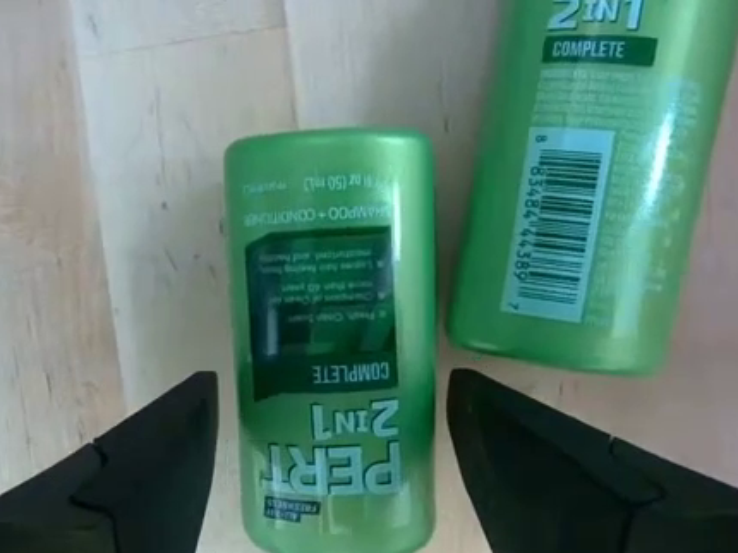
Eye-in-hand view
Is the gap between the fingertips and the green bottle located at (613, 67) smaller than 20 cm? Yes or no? yes
